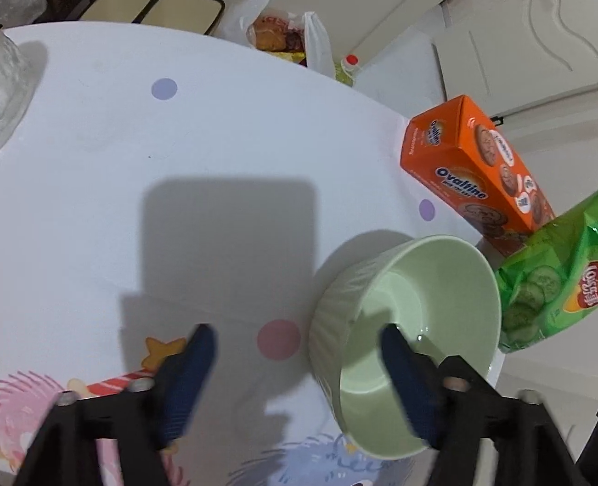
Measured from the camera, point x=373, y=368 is 17.3 cm away.
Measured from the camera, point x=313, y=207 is 16.1 cm away.
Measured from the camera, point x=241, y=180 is 14.7 cm away.
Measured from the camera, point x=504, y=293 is 16.0 cm away.
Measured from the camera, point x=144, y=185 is 12.9 cm away.
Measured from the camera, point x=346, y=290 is 12.7 cm away.
